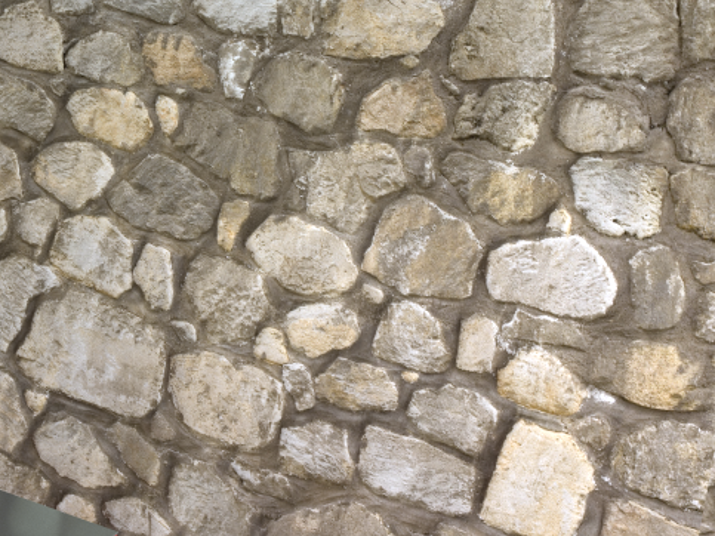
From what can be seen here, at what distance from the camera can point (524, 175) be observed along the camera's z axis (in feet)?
6.98

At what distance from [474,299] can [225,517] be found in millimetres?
677

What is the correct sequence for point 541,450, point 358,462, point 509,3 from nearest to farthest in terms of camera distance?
point 509,3 → point 541,450 → point 358,462

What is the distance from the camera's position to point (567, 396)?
2.19m

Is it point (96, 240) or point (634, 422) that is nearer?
point (634, 422)

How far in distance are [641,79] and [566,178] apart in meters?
0.20

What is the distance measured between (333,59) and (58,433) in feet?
3.18

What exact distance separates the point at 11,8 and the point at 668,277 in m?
1.31

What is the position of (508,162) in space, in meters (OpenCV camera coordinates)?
(0.25, -0.17, 2.13)

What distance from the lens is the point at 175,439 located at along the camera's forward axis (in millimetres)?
2538

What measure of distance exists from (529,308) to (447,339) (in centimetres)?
16

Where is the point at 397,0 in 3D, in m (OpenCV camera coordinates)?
(0.07, -0.44, 2.15)

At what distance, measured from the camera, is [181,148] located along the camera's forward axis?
239 cm

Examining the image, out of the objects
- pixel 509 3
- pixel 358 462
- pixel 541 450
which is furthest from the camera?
pixel 358 462

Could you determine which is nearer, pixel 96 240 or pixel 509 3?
pixel 509 3

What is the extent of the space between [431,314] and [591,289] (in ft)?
0.92

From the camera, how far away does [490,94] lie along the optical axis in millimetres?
2128

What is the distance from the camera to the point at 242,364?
2.43 metres

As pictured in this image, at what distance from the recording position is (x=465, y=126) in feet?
7.08

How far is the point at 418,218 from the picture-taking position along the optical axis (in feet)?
7.28

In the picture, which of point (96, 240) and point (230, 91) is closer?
point (230, 91)

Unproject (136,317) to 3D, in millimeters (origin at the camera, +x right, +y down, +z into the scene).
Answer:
(-418, 93, 2497)

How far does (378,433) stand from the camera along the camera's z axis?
235 cm
